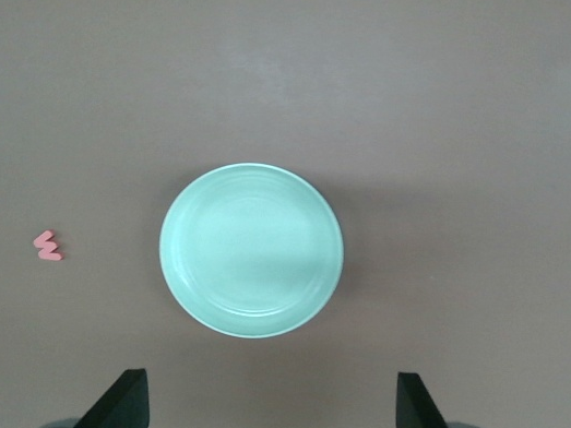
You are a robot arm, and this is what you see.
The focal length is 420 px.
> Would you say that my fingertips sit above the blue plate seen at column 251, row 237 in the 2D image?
No
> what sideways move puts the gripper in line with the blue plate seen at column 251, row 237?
Left 0.045m
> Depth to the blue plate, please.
0.478m
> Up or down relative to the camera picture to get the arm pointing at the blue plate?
Up
